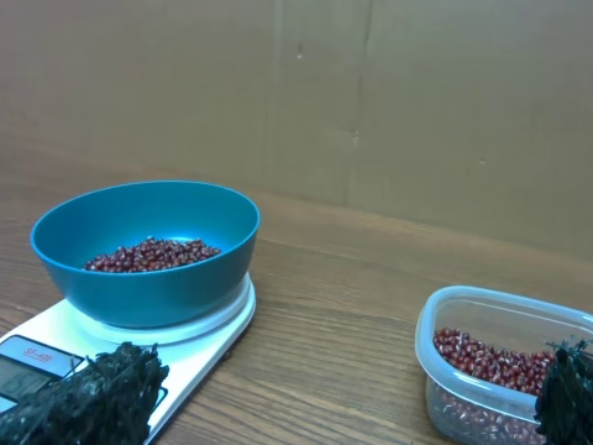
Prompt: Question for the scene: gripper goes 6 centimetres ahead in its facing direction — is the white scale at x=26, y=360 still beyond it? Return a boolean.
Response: true

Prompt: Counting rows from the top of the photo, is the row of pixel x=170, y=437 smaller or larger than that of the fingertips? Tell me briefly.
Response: The row number is larger for pixel x=170, y=437.

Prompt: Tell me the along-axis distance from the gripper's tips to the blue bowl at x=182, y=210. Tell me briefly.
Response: Approximately 30.0 centimetres.

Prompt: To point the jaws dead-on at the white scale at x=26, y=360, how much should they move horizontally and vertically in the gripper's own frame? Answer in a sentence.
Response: Move the gripper 23.9 centimetres to the left and 13.9 centimetres down.

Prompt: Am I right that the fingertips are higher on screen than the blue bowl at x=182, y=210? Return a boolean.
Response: False.

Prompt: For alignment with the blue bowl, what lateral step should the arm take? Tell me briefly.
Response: About 17.9 centimetres to the left, I think.

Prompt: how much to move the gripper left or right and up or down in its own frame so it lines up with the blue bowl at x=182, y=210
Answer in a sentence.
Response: In the end effector's frame, pointing the fingers straight at the blue bowl at x=182, y=210 calls for a shift of 17.9 centimetres to the left and 8.8 centimetres down.

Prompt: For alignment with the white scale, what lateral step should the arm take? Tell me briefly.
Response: For the white scale: 23.9 centimetres to the left.

